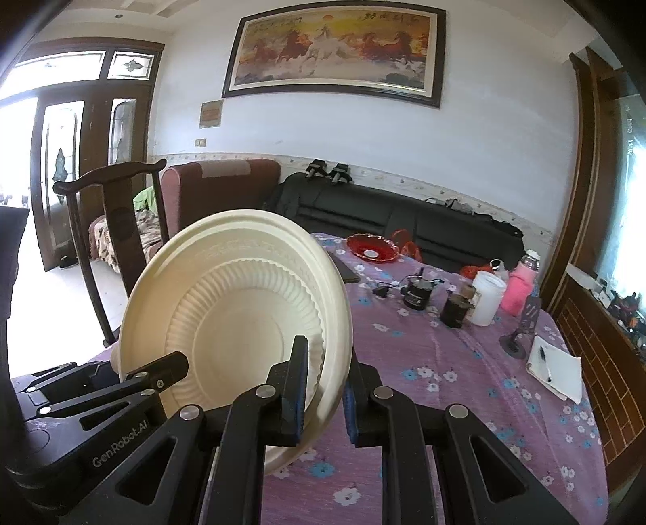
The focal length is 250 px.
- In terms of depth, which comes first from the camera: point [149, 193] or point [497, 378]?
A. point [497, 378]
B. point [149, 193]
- A
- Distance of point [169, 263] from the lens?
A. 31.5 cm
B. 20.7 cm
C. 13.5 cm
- C
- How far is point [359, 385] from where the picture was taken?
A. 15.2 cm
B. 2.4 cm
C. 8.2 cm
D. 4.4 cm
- C
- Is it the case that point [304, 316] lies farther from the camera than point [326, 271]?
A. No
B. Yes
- B
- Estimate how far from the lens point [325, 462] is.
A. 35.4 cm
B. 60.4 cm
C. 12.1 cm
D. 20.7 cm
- D
